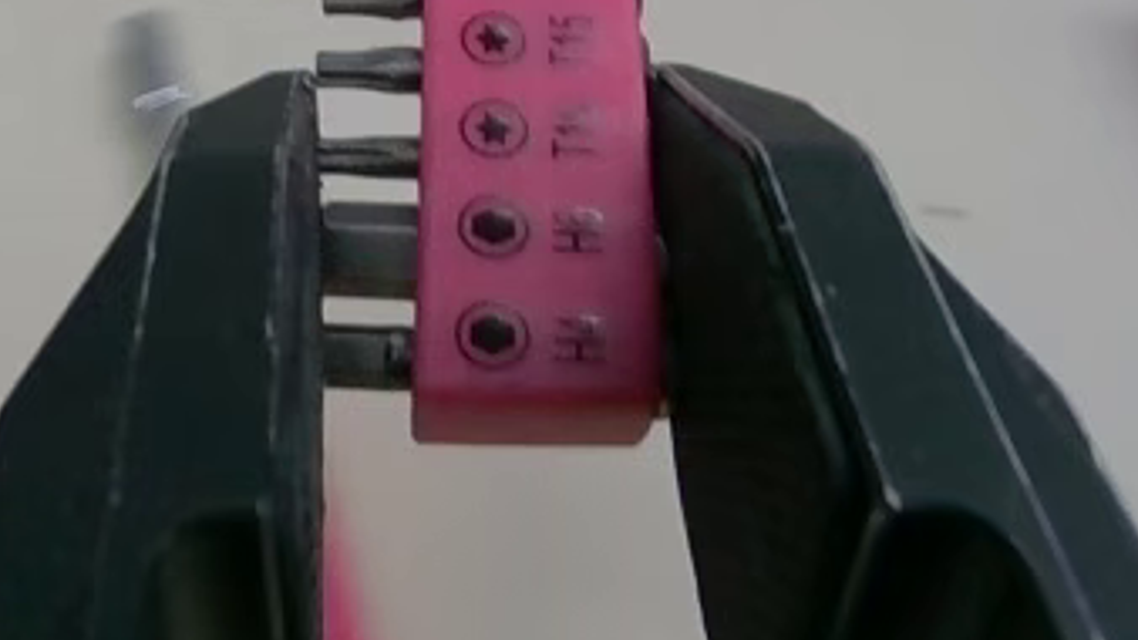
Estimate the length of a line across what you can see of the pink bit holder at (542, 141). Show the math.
Real size ≈ 1.5 cm
Edges: (422, 141), (648, 141)
Apparent size = 648 − 422 = 226 px
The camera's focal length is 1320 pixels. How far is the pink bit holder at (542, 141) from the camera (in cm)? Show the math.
Depth = focal length × real size ÷ apparent size = 1320 × 1.5 ÷ 226 = 8.8 cm
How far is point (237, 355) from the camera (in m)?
0.063
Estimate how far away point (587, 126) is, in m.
0.089
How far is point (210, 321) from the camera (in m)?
0.065
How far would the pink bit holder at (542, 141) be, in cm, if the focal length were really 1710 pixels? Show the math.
Depth = focal length × real size ÷ apparent size = 1710 × 1.5 ÷ 226 = 11.3 cm
